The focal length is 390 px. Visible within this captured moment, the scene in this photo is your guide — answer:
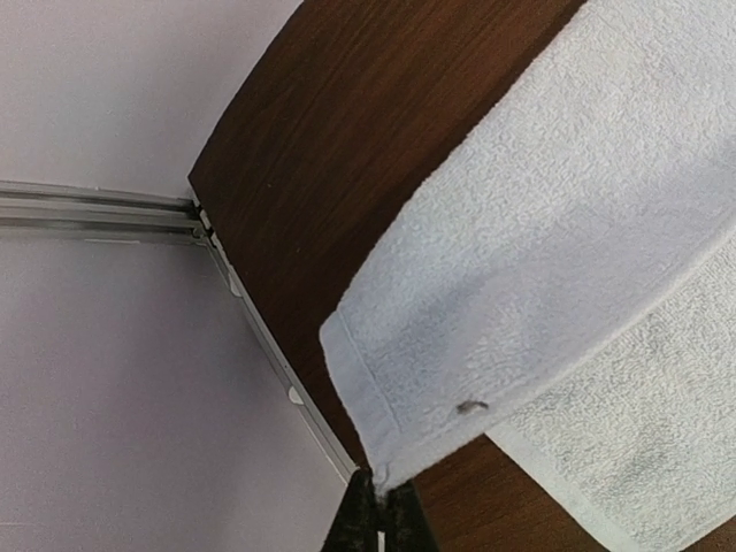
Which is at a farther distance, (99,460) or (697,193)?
(99,460)

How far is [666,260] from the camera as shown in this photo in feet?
0.409

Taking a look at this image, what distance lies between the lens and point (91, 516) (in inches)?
5.48

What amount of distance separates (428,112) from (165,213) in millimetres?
242

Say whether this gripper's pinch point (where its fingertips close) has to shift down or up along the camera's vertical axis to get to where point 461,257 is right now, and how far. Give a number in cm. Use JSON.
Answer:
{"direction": "up", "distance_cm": 6.7}

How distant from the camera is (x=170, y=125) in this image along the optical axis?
0.839 feet

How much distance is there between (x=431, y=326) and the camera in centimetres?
18.0

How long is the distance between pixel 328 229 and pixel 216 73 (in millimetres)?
161

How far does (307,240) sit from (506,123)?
0.423 feet

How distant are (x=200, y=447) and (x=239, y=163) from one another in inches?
7.79

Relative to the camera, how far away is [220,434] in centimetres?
23.6

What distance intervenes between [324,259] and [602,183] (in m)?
0.150

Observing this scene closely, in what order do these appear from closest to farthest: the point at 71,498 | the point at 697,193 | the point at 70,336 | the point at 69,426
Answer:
the point at 697,193, the point at 71,498, the point at 69,426, the point at 70,336

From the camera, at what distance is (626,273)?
0.134 metres

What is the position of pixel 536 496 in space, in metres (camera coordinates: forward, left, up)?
(0.158, -0.077, -0.101)

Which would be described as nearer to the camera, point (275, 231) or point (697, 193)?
point (697, 193)

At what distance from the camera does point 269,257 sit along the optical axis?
0.797 ft

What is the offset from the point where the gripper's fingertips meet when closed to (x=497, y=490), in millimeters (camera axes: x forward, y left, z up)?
(76, -59, -48)

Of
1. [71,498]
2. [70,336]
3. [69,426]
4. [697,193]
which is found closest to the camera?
[697,193]

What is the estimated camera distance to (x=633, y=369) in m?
0.136

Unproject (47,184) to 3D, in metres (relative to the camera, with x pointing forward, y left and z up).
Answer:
(0.216, 0.254, 0.079)

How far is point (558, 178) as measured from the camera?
0.495 feet

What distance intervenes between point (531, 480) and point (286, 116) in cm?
25.6

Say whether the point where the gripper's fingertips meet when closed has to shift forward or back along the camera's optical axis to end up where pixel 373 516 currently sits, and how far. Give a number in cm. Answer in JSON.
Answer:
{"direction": "back", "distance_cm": 1.8}

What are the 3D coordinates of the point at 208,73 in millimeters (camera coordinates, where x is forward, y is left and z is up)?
(240, 126, 160)

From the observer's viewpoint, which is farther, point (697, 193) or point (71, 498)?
point (71, 498)

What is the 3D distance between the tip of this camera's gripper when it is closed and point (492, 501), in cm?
11.1
